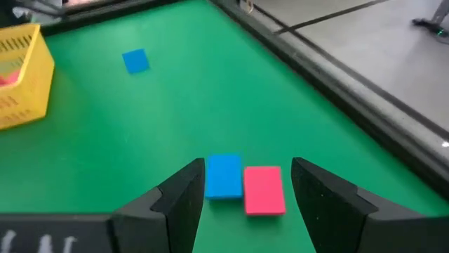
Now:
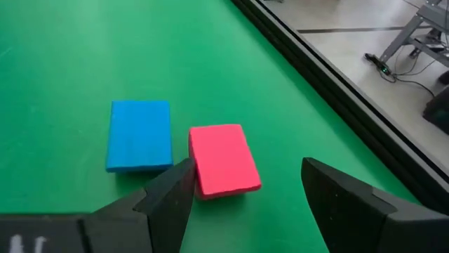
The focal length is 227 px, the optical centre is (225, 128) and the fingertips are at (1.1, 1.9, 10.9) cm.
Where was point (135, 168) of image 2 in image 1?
[220, 197]
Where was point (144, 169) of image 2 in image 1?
[226, 198]
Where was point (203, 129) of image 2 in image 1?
[253, 169]
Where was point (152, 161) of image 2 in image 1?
[230, 192]
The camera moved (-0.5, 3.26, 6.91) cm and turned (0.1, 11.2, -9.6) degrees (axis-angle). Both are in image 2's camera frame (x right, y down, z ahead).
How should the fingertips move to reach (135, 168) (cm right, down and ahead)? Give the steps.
Same point in image 1: (220, 197)
Lens distortion: small
Without the rotation = (220, 197) rotated by (-0.1, -11.2, 9.6) degrees = (163, 194)
Parallax in x = 163 - 135 = 28 px
Pixels from centre = 163 - 225 = -62 px
Depth = (focal length · move right - pixels from centre · move ahead) / parallax = (227 · (-0.5) - (-62) · 6.91) / 28 = (-113.5 - (-428.42)) / 28 = 314.92 / 28 = 11.2 cm
Right of the camera = (x - centre x) · depth / focal length = (135 - 225) · 11.2 / 227 = -4.4 cm
Down from the camera = (y - centre y) · depth / focal length = (168 - 128) · 11.2 / 227 = 2.0 cm
From the fingertips = (right, down, depth) - fingertips = (-4.4, 2.0, 11.2) - (1.1, 1.9, 10.9) = (-5.5, 0.1, 0.3) cm
Between the fingers? no
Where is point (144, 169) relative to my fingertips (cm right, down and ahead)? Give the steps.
Same point in image 1: (226, 198)
Lens distortion: small
Without the rotation = (226, 198) rotated by (-0.1, -11.2, 9.6) degrees = (169, 195)
Parallax in y = 195 - 169 = 26 px
Pixels from centre = 195 - 128 = 67 px
Depth = (focal length · move down - pixels from centre · move ahead) / parallax = (227 · 3.26 - 67 · 6.91) / 26 = (740.02 - 462.97) / 26 = 277.05 / 26 = 10.7 cm
Right of the camera = (x - centre x) · depth / focal length = (144 - 225) · 10.7 / 227 = -3.8 cm
Down from the camera = (y - centre y) · depth / focal length = (169 - 128) · 10.7 / 227 = 1.9 cm
From the fingertips = (right, down, depth) - fingertips = (-3.8, 1.9, 10.7) - (1.1, 1.9, 10.9) = (-4.9, 0.0, -0.2) cm
Between the fingers? maybe
